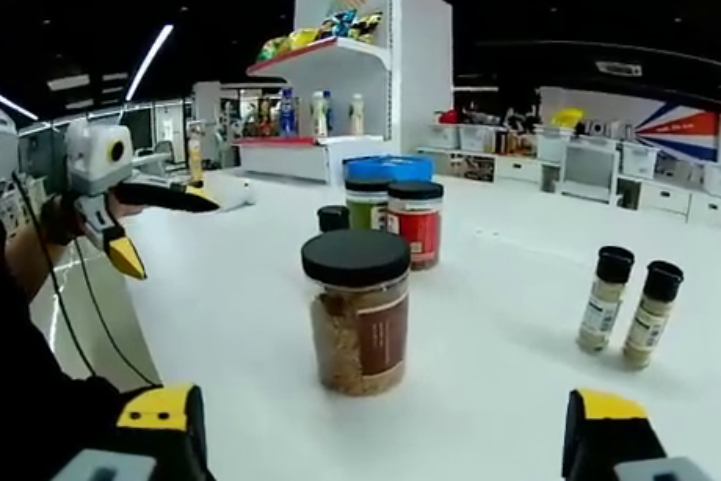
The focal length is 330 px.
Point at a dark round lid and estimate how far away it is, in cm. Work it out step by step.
Pixel: (355, 257)
Endpoints: (301, 258), (409, 258)
Apparent span = 409 - 301 = 108 px
Actual span ≈ 7.8 cm
Depth = focal length × actual span / apparent span = 330 × 7.8 / 108 = 23.8 cm
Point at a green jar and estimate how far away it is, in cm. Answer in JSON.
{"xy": [364, 193], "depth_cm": 51.3}
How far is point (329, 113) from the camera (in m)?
1.450
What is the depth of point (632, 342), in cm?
25.2
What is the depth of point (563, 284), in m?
0.437
